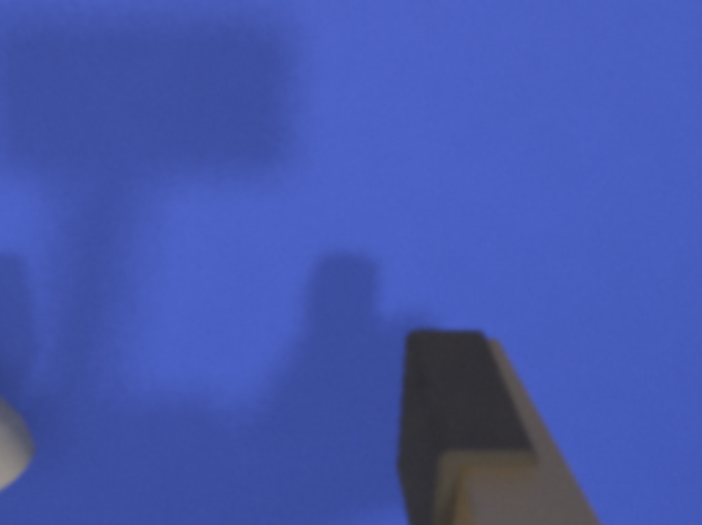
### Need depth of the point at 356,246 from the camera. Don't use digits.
One hundred sixty-nine millimetres

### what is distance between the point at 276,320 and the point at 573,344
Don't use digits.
Fifty-nine millimetres

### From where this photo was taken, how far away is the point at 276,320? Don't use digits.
One hundred seventy-five millimetres

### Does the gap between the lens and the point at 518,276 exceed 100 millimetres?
Yes

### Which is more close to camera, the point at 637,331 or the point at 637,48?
The point at 637,48

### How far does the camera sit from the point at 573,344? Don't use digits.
One hundred eighty-four millimetres

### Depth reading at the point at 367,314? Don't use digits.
One hundred seventy-six millimetres

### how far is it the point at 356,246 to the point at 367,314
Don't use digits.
Fifteen millimetres

